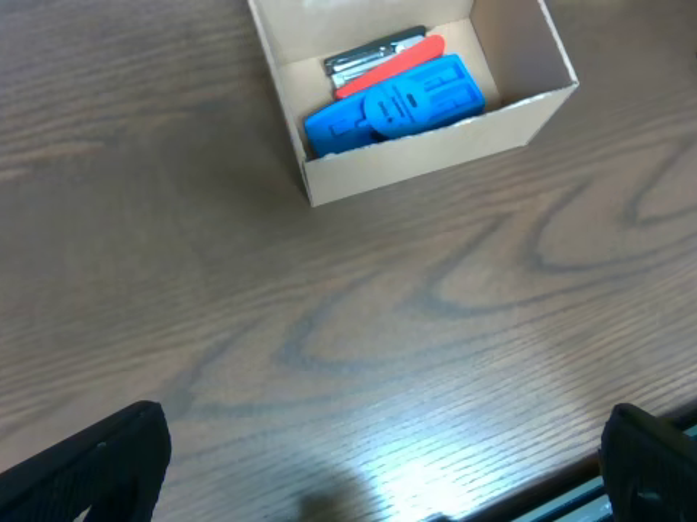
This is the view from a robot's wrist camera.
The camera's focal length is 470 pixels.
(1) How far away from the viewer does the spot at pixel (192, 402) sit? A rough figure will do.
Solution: about 36 centimetres
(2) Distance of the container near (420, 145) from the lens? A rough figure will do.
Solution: about 32 centimetres
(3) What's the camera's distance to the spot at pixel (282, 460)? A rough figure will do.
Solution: about 35 centimetres
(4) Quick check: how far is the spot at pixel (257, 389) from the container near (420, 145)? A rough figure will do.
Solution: about 22 centimetres
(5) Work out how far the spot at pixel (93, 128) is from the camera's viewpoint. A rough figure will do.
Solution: about 40 centimetres
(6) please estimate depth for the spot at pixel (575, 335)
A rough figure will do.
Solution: about 37 centimetres
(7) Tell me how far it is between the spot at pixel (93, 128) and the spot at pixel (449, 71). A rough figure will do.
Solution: about 29 centimetres
